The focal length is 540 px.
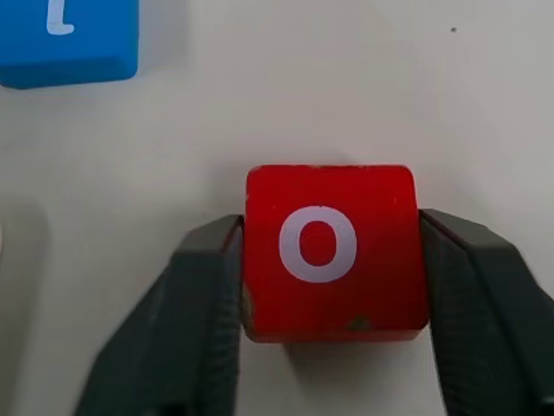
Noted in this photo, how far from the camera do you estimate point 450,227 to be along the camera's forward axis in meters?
0.088

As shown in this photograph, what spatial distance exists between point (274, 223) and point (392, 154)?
0.032m

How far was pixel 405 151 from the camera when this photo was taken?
112mm

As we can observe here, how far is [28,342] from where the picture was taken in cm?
10.2

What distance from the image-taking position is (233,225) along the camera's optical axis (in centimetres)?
9.3

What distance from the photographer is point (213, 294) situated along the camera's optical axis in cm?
7.0

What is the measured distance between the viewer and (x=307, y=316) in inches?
3.59

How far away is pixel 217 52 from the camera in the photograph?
0.122 m

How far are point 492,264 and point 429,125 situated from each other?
49 mm

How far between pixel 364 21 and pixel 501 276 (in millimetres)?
76

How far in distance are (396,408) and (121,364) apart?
5.4 centimetres

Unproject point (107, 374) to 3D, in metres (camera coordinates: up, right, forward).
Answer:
(-0.019, -0.019, 0.063)

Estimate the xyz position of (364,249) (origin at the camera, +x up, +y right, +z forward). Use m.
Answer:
(-0.007, 0.015, 0.095)

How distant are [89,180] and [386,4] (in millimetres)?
78

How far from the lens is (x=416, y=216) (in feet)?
0.315

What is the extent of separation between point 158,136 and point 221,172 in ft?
0.053

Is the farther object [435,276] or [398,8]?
[398,8]

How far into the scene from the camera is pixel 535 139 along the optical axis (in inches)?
4.41

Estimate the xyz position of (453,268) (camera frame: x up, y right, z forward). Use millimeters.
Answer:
(-9, 26, 80)
